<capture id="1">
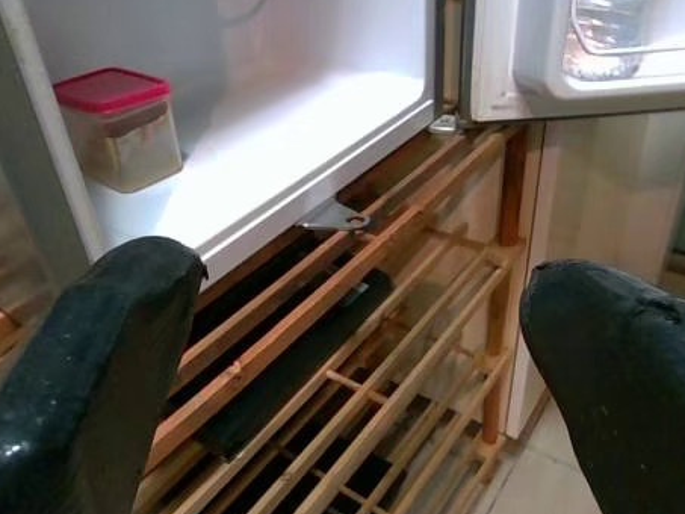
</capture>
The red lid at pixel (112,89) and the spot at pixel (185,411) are 23.4 centimeters apart.
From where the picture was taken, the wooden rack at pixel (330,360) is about 49.2 centimeters away.
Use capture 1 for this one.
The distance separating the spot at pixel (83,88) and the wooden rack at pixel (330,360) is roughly 27.9 centimeters.
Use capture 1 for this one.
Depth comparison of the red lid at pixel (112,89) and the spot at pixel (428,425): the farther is the spot at pixel (428,425).
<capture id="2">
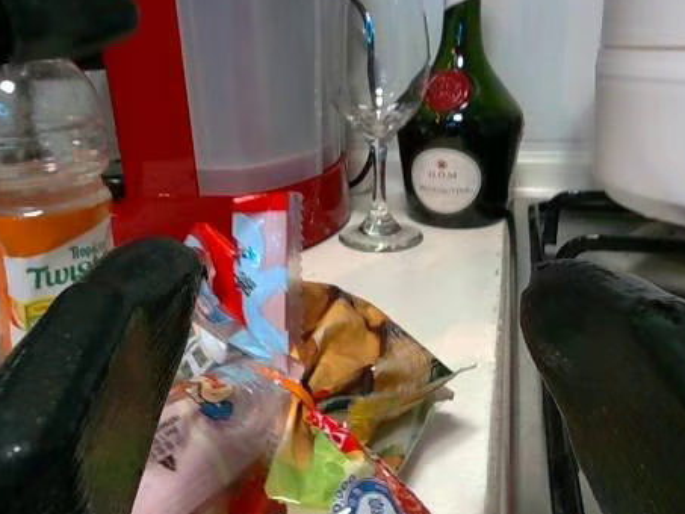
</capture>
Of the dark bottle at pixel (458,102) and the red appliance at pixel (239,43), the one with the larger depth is the dark bottle.
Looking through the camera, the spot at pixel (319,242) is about 46.2 centimeters away.
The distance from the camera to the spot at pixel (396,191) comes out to 49.5 centimeters.
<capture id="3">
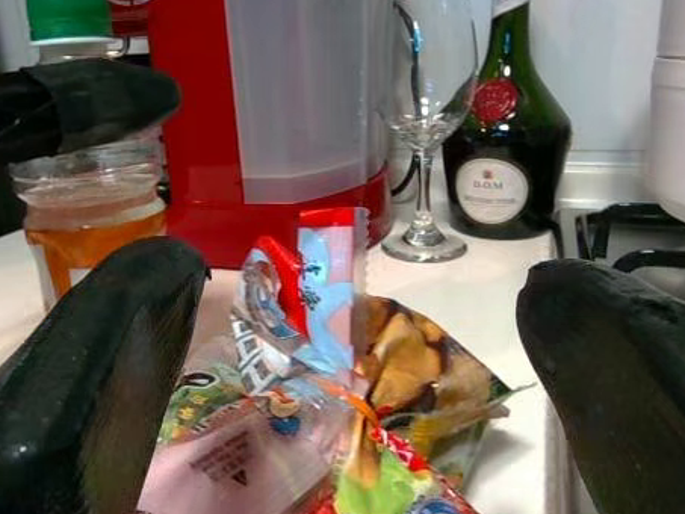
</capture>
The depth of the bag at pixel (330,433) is 15.4 centimeters.
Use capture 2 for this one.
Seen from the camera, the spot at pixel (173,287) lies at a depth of 8.4 centimeters.
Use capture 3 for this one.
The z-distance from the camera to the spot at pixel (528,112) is 44.1 centimeters.
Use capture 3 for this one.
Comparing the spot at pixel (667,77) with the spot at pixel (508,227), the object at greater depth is the spot at pixel (508,227).
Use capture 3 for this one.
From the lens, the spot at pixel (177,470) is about 13.2 centimeters away.
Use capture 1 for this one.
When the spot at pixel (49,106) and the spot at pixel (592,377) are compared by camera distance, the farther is the spot at pixel (49,106).
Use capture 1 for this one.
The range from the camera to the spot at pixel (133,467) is 8.1 centimeters.
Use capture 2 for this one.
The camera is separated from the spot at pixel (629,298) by 7.8 centimeters.
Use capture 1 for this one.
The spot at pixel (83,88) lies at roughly 42.4 centimeters from the camera.
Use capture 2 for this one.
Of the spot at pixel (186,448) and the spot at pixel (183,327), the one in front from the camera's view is the spot at pixel (183,327).
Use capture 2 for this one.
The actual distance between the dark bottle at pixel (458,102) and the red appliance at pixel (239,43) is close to 16.7 centimeters.
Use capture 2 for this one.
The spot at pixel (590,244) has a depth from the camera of 33.2 centimeters.
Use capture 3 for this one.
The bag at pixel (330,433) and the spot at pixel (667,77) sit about 30.8 centimeters from each other.
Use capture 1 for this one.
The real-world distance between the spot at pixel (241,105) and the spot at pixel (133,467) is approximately 52.3 centimeters.
